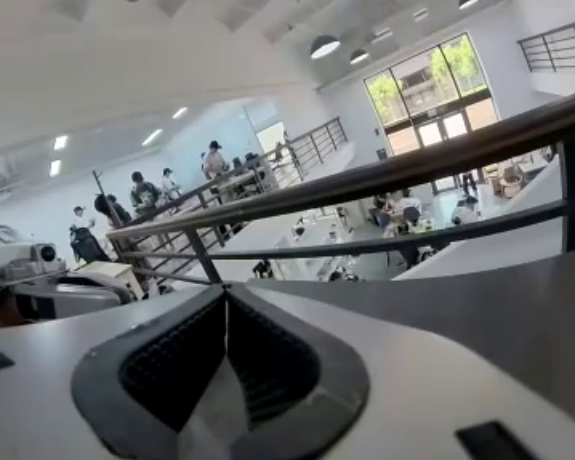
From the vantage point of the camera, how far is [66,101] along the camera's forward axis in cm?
163.7

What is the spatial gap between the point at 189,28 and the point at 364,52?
4.475 metres

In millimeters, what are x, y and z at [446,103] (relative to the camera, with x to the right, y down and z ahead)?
(4861, -3370, 6187)

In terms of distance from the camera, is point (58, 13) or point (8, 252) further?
point (58, 13)

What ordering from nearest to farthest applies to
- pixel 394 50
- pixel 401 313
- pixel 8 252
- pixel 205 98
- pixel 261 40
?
pixel 8 252, pixel 401 313, pixel 205 98, pixel 261 40, pixel 394 50

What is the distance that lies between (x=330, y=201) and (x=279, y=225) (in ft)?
11.348

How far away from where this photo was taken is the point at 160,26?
8.264 feet

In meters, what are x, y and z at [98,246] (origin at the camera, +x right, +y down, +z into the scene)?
(-2.307, 0.317, 2.496)

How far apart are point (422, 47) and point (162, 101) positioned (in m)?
7.031

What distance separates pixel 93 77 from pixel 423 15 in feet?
24.110

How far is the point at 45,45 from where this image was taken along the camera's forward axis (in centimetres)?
130.0

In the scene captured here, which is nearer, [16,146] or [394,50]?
[16,146]

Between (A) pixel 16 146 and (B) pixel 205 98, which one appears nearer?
(A) pixel 16 146

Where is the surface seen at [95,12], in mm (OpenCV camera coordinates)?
(-2286, -2625, 1586)

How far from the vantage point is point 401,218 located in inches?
255.40

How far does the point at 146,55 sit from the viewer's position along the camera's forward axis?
7.884 feet

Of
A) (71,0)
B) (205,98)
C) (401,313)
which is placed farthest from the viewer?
(205,98)

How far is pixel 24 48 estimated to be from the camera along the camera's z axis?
112.0 cm

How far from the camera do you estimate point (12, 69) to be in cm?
108.0

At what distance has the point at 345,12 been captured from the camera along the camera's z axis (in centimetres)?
462.6

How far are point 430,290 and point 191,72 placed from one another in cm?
401.3

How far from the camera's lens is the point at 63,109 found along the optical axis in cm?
162.0

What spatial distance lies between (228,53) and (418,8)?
505.2 centimetres
